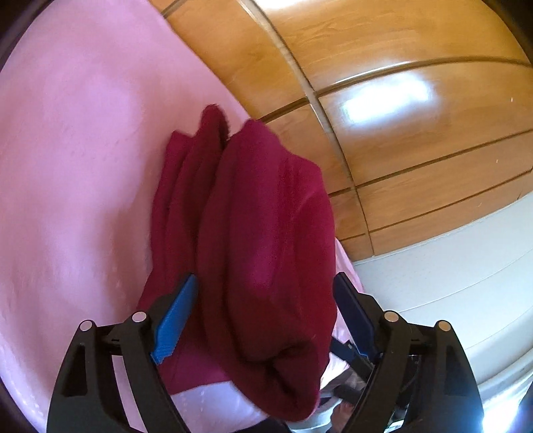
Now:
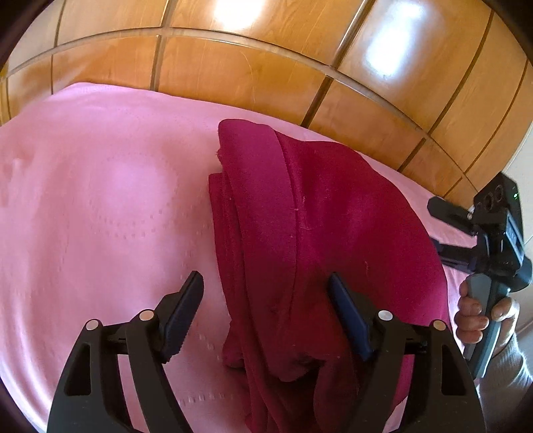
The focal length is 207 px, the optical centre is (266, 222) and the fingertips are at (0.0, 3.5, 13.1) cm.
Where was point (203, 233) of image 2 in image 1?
[146, 180]
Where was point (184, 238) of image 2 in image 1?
[128, 179]
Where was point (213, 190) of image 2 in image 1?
[175, 147]
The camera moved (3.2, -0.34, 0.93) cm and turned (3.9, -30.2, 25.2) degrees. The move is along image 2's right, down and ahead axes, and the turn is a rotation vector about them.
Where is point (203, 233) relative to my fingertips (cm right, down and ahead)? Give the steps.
In image 1: (146, 180)
Lens distortion: too large to triangulate
Depth by eye ≈ 14.5 cm
Right of the camera ≈ -4.6 cm
Down from the camera ≈ 0.8 cm
From the fingertips = (right, down, depth) − fingertips = (-4.6, 0.8, 14.5) − (0.0, 3.5, 13.1) = (-4.6, -2.7, 1.4) cm
Between the fingers? no
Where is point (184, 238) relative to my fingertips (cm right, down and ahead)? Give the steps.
In image 1: (128, 179)
Lens distortion: too large to triangulate
Depth by eye ≈ 13.7 cm
Right of the camera ≈ -5.8 cm
Down from the camera ≈ 1.2 cm
From the fingertips = (right, down, depth) − fingertips = (-5.8, 1.2, 13.7) − (0.0, 3.5, 13.1) = (-5.8, -2.3, 0.6) cm
Between the fingers? no
